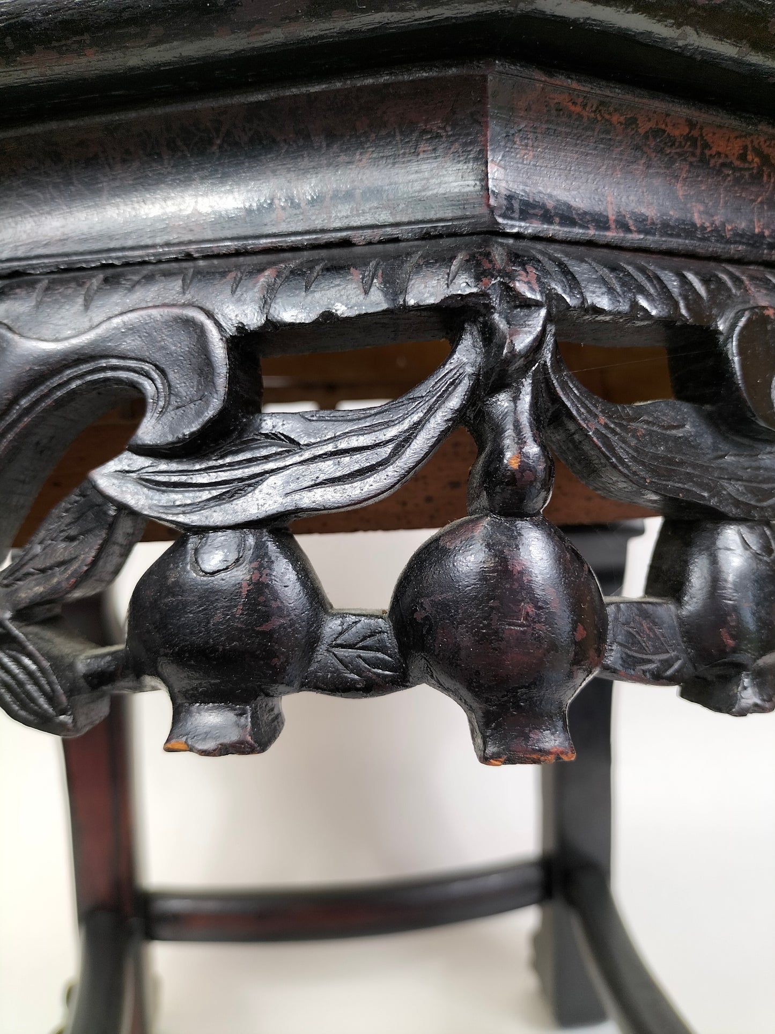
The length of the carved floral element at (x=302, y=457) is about 85 mm.
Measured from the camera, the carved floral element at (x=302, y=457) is 246 mm away.
